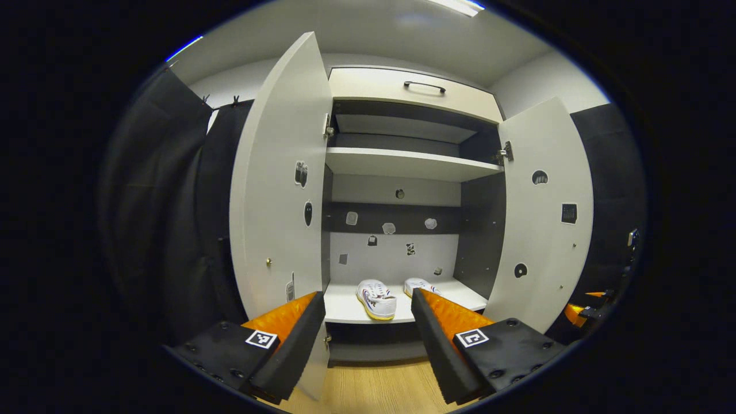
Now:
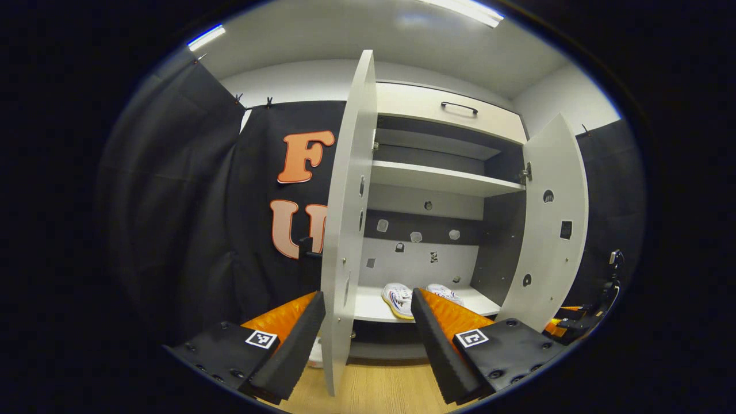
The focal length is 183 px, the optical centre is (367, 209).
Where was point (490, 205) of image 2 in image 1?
[468, 190]
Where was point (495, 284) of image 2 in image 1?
[479, 275]
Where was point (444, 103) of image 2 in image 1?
[407, 83]
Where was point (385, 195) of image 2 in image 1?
[351, 186]
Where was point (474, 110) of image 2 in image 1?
[441, 89]
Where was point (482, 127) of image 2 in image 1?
[451, 106]
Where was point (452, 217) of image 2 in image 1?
[427, 204]
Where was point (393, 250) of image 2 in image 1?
[366, 244]
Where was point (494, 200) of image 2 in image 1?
[472, 185]
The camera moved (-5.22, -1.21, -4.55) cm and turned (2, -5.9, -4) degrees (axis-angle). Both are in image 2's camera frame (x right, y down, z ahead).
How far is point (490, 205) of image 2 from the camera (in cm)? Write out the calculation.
Same point in image 1: (468, 190)
Lens distortion: too large to triangulate
Depth by eye ≈ 61.8 cm
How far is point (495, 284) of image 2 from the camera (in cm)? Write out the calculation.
Same point in image 1: (479, 275)
Lens distortion: too large to triangulate
Depth by eye ≈ 48.8 cm
